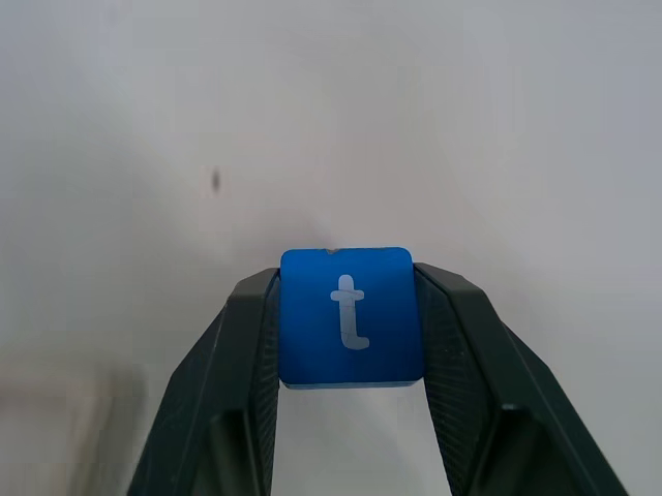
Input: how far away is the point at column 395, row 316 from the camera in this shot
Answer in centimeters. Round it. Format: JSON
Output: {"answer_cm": 9}
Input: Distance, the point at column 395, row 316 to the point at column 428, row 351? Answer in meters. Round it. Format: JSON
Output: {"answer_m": 0.01}
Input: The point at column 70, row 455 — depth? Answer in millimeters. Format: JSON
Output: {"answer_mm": 102}
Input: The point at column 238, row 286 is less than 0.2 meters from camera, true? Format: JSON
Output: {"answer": true}
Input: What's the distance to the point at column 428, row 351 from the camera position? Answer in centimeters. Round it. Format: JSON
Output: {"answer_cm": 8}
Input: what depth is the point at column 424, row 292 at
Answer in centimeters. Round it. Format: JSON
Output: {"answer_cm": 9}
